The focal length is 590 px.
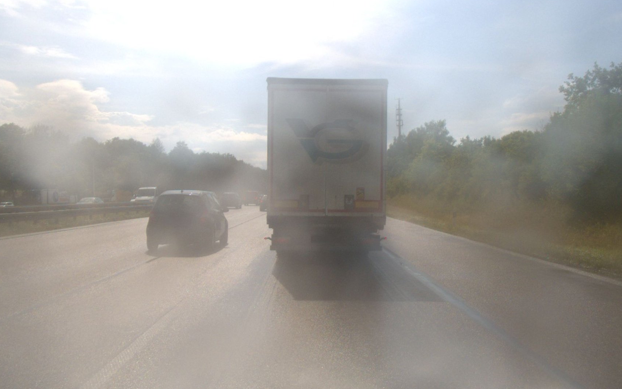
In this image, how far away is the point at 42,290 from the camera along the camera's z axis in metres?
9.00

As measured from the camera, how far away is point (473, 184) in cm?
5019

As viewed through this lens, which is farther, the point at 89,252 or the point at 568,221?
the point at 568,221

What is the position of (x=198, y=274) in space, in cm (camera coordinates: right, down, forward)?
(-212, 143, 1117)

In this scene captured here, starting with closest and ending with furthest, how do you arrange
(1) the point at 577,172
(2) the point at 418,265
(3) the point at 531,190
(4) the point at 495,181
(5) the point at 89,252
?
(2) the point at 418,265 → (5) the point at 89,252 → (1) the point at 577,172 → (3) the point at 531,190 → (4) the point at 495,181

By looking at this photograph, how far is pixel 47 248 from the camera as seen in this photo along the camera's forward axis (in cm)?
1625

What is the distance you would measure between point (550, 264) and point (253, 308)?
8110 mm

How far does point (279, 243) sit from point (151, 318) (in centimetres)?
553

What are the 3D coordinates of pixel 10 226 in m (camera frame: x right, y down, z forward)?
(-10.97, 1.11, 21.81)

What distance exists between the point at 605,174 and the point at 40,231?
23.6 meters

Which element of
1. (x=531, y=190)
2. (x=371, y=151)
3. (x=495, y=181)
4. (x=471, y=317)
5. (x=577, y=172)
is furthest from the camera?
(x=495, y=181)

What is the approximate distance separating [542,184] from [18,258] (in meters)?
29.7

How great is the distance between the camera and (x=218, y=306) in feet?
26.3

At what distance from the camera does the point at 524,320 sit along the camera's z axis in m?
7.25

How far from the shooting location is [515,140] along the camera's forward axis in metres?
42.4

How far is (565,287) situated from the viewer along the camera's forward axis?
9895 mm

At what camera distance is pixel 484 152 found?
166ft

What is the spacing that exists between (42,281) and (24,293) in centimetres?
157

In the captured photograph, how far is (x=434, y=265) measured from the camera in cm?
1299

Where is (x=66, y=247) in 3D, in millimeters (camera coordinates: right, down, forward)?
(-6698, 1379, 16297)

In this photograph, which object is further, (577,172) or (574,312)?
(577,172)

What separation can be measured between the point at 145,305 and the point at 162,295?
818 mm

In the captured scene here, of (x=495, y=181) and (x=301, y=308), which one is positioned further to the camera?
(x=495, y=181)
